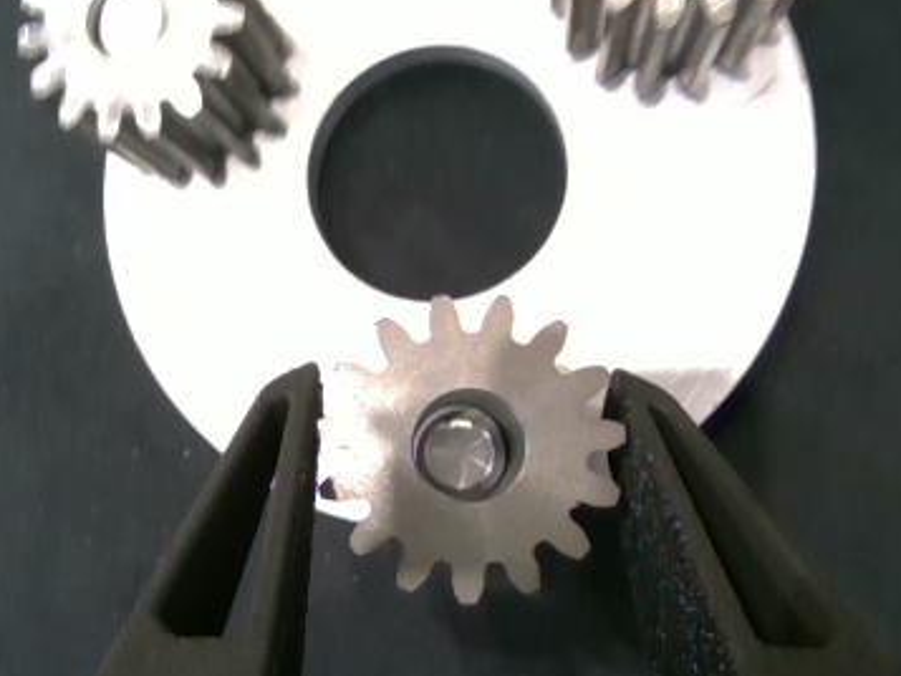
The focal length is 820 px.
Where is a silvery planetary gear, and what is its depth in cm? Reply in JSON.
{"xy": [672, 21], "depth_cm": 13.1}
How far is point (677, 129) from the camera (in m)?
0.153
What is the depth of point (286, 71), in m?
0.162
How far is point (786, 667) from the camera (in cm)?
7.4
